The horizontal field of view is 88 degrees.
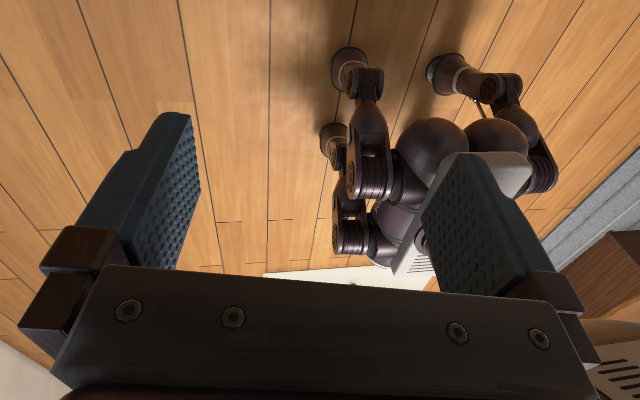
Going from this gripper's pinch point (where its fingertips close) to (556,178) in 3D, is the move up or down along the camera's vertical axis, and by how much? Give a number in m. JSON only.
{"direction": "up", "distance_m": 0.040}

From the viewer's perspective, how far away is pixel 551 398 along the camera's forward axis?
0.061 metres

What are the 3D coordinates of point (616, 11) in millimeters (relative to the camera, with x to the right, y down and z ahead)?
(956, -608, 1080)

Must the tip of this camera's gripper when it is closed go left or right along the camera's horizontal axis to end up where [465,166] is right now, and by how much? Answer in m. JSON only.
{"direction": "right", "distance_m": 0.050}

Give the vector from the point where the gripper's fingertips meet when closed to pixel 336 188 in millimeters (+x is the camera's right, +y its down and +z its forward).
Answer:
(45, -21, 801)

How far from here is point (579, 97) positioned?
4.347 ft

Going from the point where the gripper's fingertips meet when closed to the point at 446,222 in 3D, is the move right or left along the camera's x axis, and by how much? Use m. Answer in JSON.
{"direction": "right", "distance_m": 0.047}

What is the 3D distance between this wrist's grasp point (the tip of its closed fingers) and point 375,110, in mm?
659

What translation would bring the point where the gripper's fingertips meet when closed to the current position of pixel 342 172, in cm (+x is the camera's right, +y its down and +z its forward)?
(6.3, -6.8, 82.7)

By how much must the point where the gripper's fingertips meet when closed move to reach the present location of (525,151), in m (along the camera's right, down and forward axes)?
(0.434, -0.092, 0.578)

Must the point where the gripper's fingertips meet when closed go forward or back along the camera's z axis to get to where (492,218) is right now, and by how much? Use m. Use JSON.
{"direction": "back", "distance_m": 0.030}

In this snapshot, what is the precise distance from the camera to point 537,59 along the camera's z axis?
1.167m

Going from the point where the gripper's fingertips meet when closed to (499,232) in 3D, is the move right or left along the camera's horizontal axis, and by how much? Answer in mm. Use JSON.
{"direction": "right", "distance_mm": 51}

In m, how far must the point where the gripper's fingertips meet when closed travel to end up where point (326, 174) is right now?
1.302

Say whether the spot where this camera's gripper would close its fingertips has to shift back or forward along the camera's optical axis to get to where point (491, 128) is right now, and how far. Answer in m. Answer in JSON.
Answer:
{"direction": "forward", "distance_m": 0.581}

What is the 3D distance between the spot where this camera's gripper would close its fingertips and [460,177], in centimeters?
5.0

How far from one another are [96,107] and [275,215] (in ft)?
2.652

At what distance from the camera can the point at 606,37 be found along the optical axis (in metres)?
1.144

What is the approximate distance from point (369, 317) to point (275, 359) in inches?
0.77

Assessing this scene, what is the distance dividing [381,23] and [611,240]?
2.213 metres
